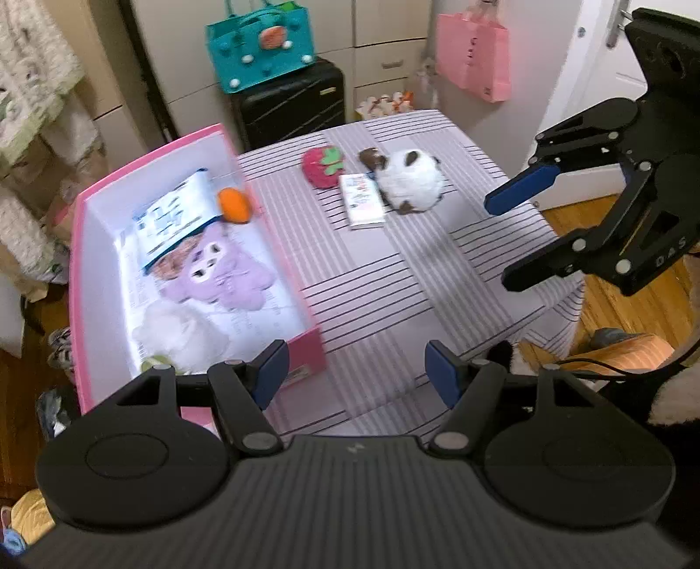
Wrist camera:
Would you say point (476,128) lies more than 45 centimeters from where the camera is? Yep.
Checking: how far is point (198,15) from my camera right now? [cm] Maybe 66.6 centimeters.
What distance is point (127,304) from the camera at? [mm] I'd say 328 millimeters.
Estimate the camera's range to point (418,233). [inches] Depth: 15.3 inches.
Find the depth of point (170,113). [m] About 0.890 meters from the camera.
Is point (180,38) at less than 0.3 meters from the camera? Nope.
